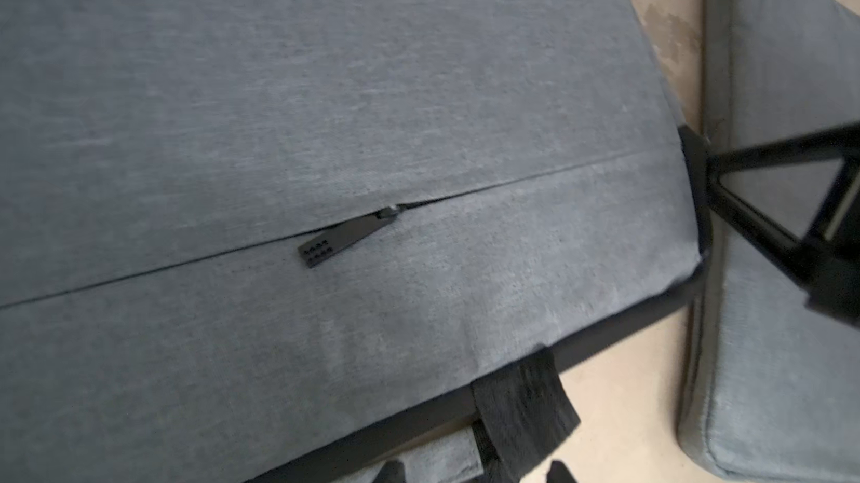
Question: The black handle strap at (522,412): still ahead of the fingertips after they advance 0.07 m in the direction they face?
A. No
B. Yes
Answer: A.

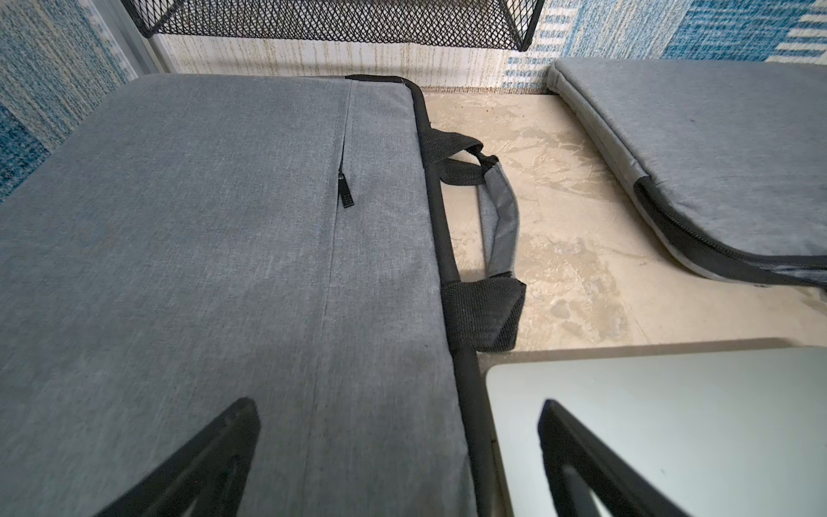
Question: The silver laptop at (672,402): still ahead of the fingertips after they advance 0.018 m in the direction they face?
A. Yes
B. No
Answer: A.

